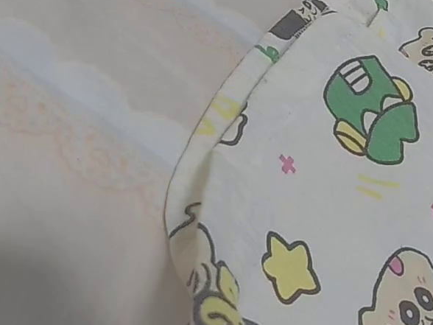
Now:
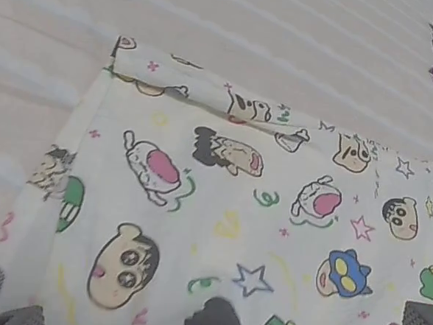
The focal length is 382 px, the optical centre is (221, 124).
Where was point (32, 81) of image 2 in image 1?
out of view
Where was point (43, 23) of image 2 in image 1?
out of view
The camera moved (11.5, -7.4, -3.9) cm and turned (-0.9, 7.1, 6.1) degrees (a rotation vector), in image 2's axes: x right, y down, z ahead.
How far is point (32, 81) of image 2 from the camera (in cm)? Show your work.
Match in image 1: out of view, so can't triangulate
Depth by eye: about 25.7 cm
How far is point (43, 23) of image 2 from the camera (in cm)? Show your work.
Match in image 1: out of view, so can't triangulate
Depth by eye: about 29.2 cm
